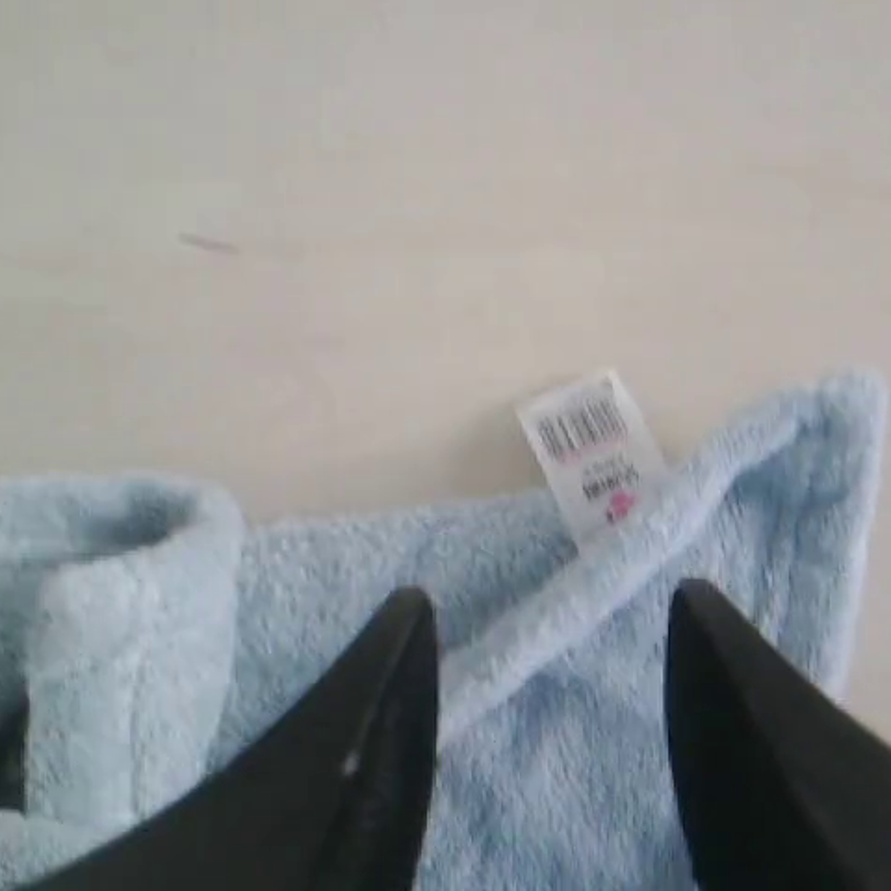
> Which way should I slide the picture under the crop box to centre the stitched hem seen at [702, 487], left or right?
Left
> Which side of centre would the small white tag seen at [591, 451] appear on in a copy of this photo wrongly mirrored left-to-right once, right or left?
Left
